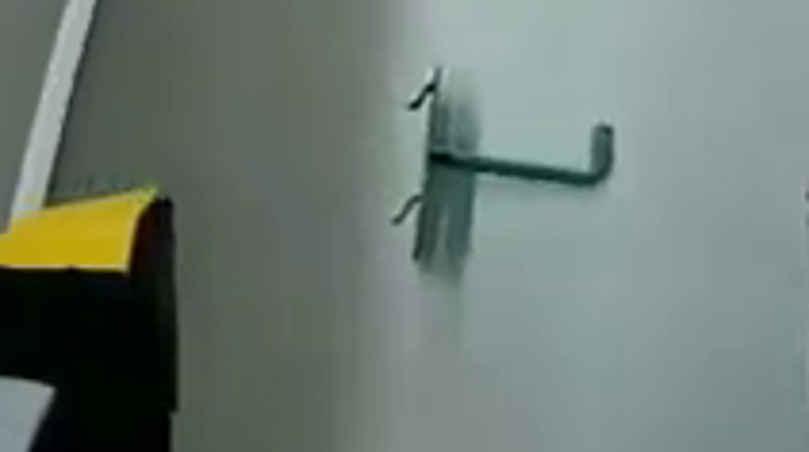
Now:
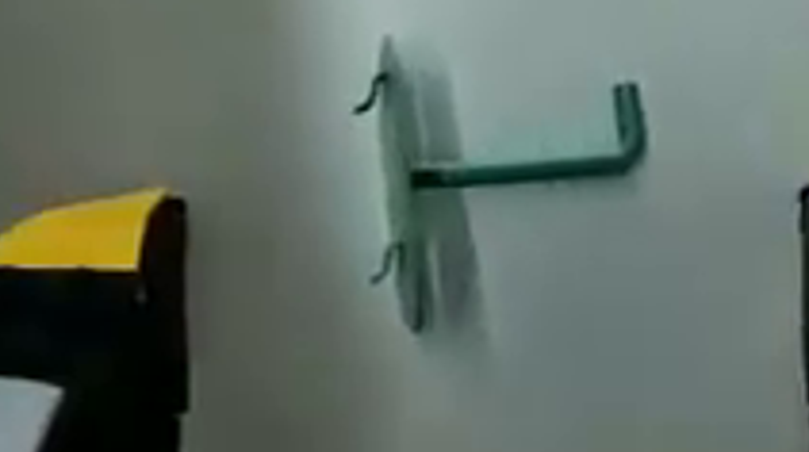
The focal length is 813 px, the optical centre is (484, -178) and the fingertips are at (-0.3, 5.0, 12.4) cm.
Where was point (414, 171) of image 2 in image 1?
[434, 152]
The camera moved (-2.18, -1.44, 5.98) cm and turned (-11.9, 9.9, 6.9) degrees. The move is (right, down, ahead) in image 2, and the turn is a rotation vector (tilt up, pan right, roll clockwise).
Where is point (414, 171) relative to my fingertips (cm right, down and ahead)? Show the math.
Same point in image 1: (434, 152)
Lens distortion: noticeable, but triangulation still works here
Corrected for the turn = (434, 152) rotated by (11.9, -9.9, -6.9) degrees = (326, -15)
Disparity in y = -15 - 171 = -186 px
Pixels from centre = -15 - (-178) = 163 px
Depth = (focal length * move down - pixels from centre * move ahead) / disparity = (813 * (-1.44) - 163 * 5.98) / (-186) = (-1170.72 - 974.74) / (-186) = -2145.46 / (-186) = 11.5 cm
Right of the camera ~ -1.1 cm
Down from the camera ~ 5.3 cm
Offset = (right, down, depth) - fingertips = (-1.1, 5.3, 11.5) - (-0.3, 5.0, 12.4) = (-0.8, 0.3, -0.9) cm
Between the fingers? yes
